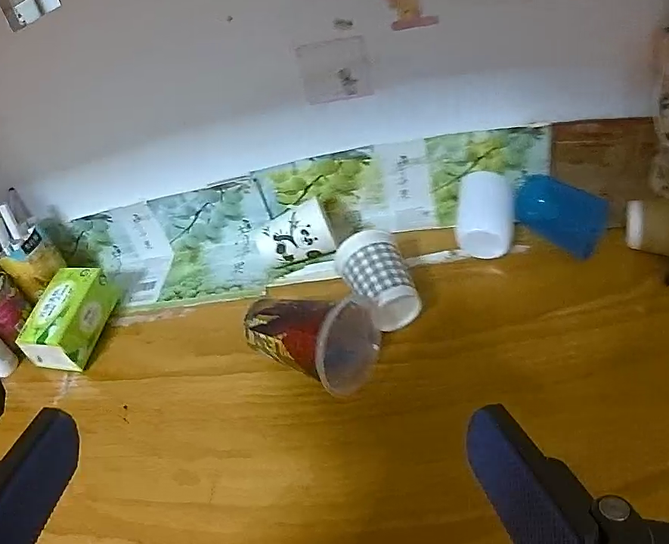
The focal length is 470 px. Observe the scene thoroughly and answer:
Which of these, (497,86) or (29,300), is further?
(29,300)

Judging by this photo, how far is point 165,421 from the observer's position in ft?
1.429

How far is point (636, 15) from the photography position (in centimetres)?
39.3

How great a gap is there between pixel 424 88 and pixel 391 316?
9.76 inches

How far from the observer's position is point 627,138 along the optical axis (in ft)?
1.641

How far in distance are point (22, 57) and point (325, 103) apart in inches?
14.88

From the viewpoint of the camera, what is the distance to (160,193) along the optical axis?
57.7 centimetres

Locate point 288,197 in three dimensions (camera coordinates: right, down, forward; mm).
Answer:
(-57, -94, 582)

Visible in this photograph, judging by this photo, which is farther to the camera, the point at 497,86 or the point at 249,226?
the point at 249,226

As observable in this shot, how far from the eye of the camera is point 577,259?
47.2 cm

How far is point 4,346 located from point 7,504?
61.4 centimetres

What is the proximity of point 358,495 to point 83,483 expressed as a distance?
0.279 metres

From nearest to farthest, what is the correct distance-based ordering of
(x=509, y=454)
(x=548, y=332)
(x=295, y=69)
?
1. (x=509, y=454)
2. (x=548, y=332)
3. (x=295, y=69)

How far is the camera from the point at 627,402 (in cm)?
34.4

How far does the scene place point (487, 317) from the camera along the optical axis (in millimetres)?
450

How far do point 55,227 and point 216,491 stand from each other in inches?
18.89

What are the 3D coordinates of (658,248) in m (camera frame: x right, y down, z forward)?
(0.361, -0.025, 0.428)

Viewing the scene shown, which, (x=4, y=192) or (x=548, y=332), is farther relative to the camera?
(x=4, y=192)

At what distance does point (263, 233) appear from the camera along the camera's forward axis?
0.540 m

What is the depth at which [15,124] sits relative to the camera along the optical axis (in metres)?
0.494

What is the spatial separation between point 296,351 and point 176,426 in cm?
15.3

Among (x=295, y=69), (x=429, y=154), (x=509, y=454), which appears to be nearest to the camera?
(x=509, y=454)

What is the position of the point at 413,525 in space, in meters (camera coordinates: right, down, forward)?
(0.065, 0.193, 0.319)
